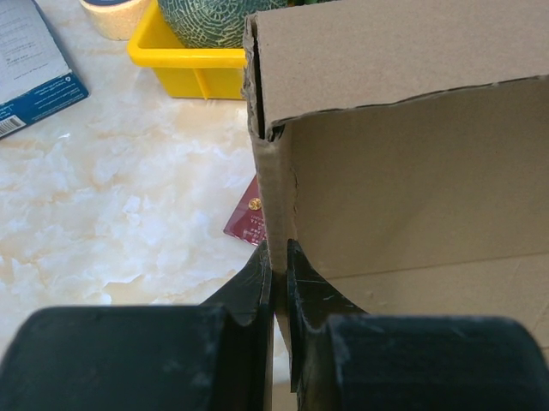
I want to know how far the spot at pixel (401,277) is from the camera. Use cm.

23.0 cm

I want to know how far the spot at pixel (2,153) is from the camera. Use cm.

33.0 cm

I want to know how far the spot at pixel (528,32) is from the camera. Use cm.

9.3 cm

